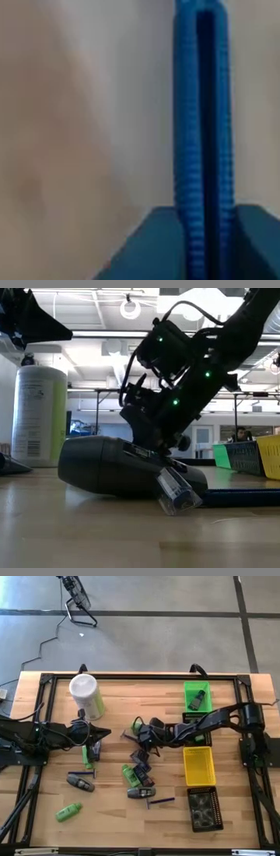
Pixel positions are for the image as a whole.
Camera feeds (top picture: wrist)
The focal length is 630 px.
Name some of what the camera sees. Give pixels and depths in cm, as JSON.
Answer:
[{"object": "blue razor", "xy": [199, 63], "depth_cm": 11.0}]

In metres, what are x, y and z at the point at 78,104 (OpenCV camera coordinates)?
(-0.012, -0.007, 0.123)

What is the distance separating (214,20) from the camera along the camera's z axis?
110 millimetres

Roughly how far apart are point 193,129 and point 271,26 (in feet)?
0.113

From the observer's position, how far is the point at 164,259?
82 millimetres

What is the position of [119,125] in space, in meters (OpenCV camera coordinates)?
(-0.004, -0.003, 0.120)

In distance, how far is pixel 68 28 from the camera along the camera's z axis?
12.9 centimetres

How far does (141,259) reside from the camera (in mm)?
82

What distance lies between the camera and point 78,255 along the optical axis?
0.113 m

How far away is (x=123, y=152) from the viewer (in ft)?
0.389

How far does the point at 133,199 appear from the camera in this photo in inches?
4.54

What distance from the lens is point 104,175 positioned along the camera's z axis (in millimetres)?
117

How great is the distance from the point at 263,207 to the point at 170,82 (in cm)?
3.0
